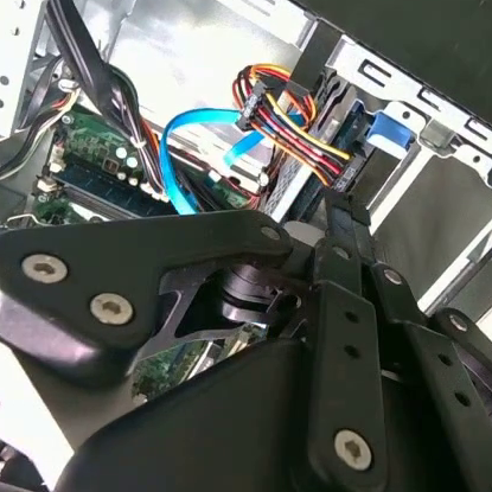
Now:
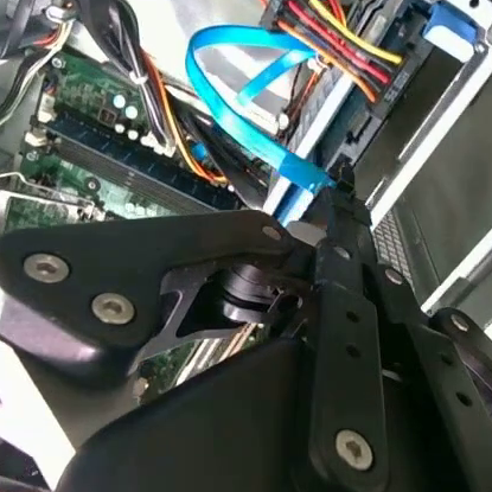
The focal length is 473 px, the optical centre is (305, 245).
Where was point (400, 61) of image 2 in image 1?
[348, 158]
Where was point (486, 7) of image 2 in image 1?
[416, 118]
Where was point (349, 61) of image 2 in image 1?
[307, 155]
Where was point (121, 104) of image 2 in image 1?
[123, 155]
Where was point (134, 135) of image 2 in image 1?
[134, 182]
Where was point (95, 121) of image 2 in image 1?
[100, 169]
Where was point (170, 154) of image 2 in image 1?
[166, 200]
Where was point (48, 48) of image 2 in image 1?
[58, 109]
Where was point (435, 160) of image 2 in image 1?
[404, 204]
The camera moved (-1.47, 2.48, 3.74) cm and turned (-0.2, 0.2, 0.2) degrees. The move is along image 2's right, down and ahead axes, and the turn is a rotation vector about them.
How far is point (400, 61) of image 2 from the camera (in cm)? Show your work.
Match in image 1: (348, 158)
Lens distortion: small
With the camera's turn undone = (348, 158) rotated by (0.2, -0.2, -0.2) degrees = (346, 156)
Disparity in y = 156 - 61 = 95 px
Pixels from centre = 156 - 245 = -89 px
Depth = (focal length * move down - pixels from centre * move ahead) / disparity = (473 * 2.48 - (-89) * 3.74) / 95 = (1173.04 - (-332.86)) / 95 = 1505.9 / 95 = 15.9 cm
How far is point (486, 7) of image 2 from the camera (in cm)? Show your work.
Match in image 1: (416, 118)
Lens distortion: small
With the camera's turn undone = (416, 118) rotated by (0.2, -0.2, -0.2) degrees = (414, 116)
Disparity in y = 116 - 7 = 109 px
Pixels from centre = 116 - 245 = -129 px
Depth = (focal length * move down - pixels from centre * move ahead) / disparity = (473 * 2.48 - (-129) * 3.74) / 109 = (1173.04 - (-482.46)) / 109 = 1655.5 / 109 = 15.2 cm
